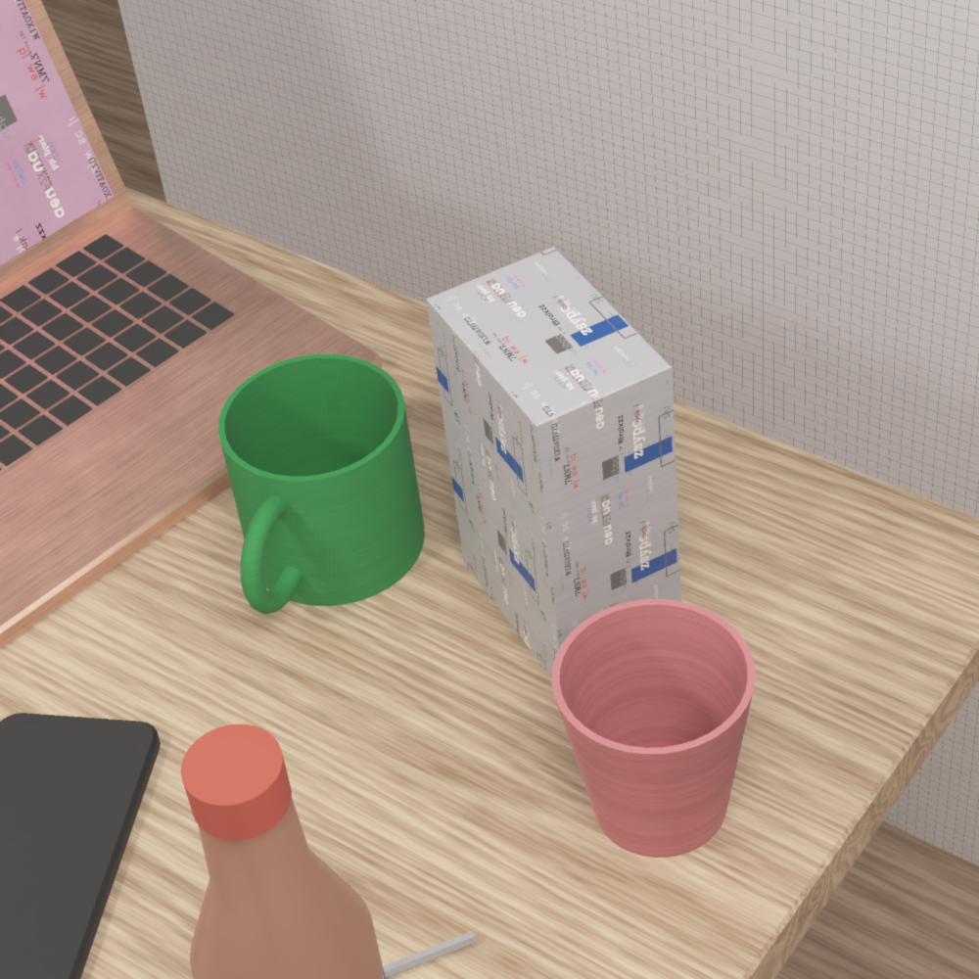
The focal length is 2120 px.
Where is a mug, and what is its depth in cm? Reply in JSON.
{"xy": [328, 514], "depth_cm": 93.7}
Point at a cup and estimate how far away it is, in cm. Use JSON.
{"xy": [656, 702], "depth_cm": 88.0}
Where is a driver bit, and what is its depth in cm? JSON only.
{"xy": [429, 955], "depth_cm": 83.3}
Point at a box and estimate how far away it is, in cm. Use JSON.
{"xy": [556, 447], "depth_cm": 83.0}
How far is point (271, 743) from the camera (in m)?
0.623
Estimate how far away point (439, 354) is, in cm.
89.4
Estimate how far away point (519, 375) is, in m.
0.838
